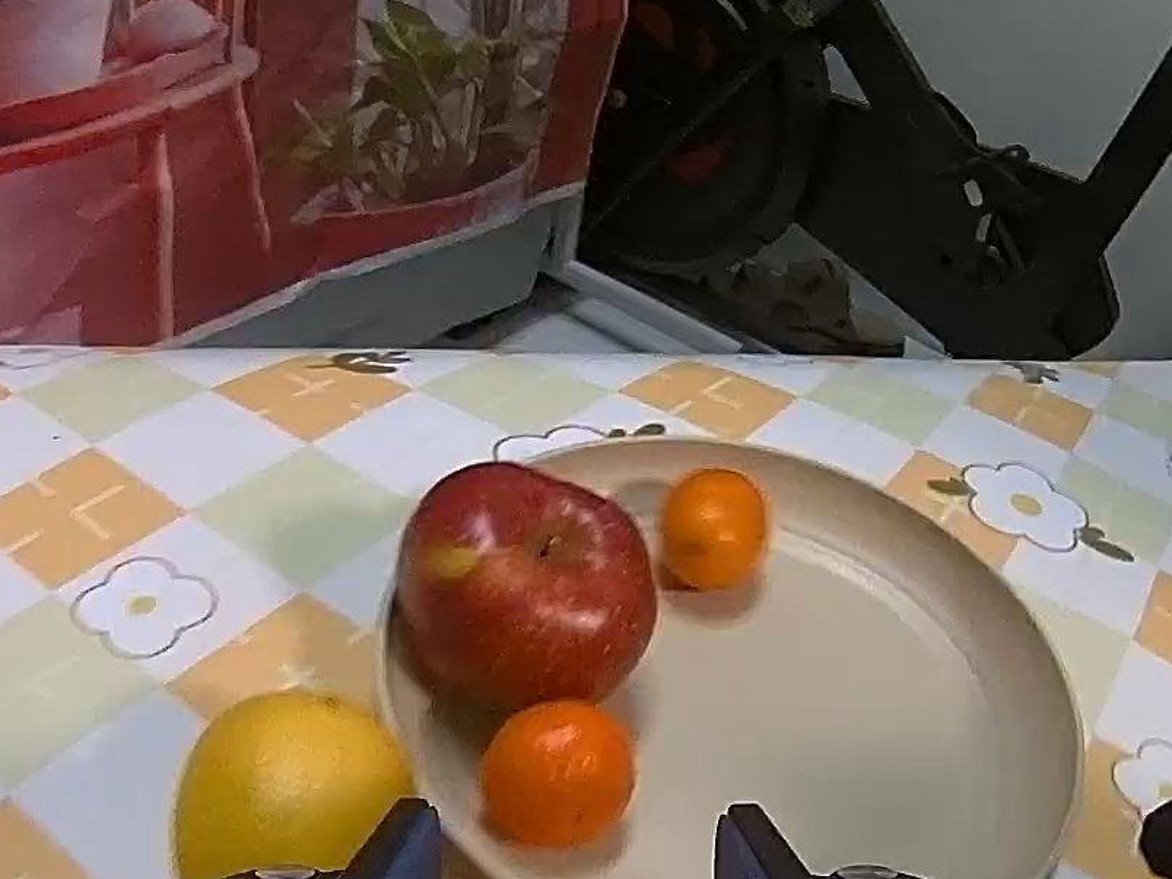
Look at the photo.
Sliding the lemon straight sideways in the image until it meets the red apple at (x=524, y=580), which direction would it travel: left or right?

right

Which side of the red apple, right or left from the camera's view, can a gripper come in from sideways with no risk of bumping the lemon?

right

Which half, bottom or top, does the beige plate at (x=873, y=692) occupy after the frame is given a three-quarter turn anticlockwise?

bottom

